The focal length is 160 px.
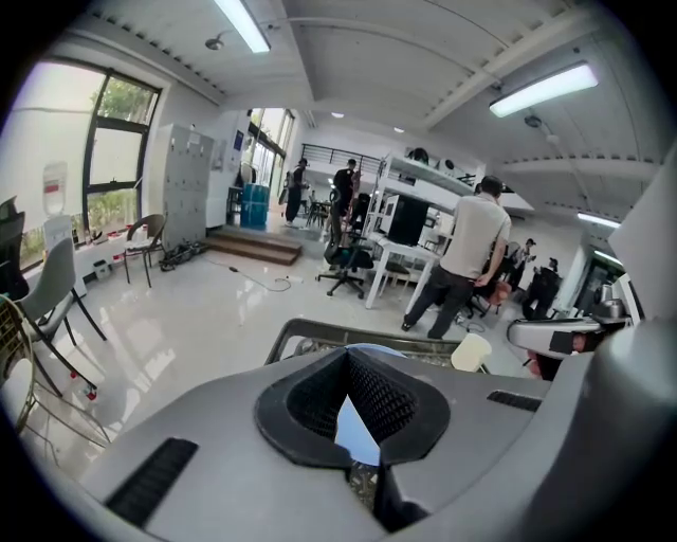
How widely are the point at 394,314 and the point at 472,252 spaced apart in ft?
3.35

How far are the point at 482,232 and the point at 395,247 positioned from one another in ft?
2.46

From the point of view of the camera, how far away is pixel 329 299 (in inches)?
67.75

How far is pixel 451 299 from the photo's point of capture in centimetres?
114.9

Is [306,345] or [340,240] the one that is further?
[340,240]

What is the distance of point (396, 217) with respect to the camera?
146.9 cm

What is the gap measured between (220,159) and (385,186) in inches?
116.91

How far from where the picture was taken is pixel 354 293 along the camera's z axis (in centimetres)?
194.3

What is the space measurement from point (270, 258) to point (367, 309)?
156.3 centimetres

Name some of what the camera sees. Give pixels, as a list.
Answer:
- blue plate (355, 436)

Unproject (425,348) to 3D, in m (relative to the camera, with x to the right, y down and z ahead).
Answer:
(0.248, 0.238, 0.425)

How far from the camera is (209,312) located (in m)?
1.09

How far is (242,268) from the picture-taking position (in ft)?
6.19

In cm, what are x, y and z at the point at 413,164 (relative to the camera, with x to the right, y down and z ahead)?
(93.5, -142.2, 183.4)

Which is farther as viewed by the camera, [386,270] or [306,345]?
[386,270]

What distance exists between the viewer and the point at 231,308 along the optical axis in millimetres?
1213

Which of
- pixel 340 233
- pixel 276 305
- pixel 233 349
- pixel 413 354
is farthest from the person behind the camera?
pixel 340 233

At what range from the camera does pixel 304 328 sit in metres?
0.41
